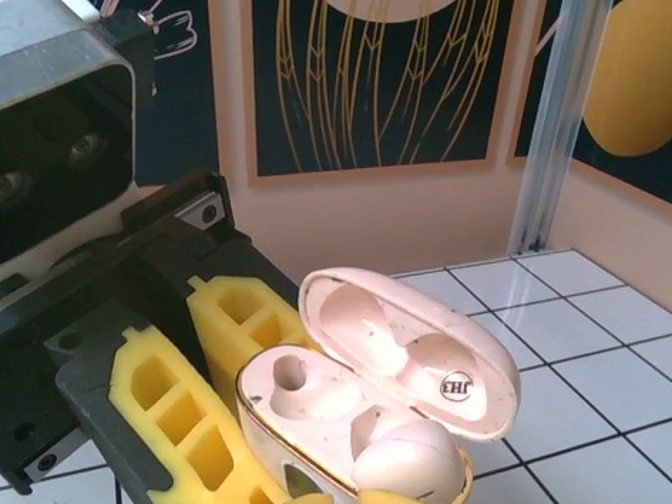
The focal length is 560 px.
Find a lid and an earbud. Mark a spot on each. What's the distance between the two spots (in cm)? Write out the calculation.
Lid: at (423, 350), depth ≈ 12.0 cm
Earbud: at (413, 463), depth ≈ 9.7 cm
Difference in the image plane ≈ 1.9 cm
Depth difference = 12.0 - 9.7 = 2.3 cm
Straight-line distance = √(difference in the image plane² + depth difference²) = √(1.9² + 2.3²) = 3.0 cm
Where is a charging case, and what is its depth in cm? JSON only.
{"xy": [397, 360], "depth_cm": 12.4}
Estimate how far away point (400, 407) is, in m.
0.11
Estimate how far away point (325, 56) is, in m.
0.61
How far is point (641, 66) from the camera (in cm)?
62.7
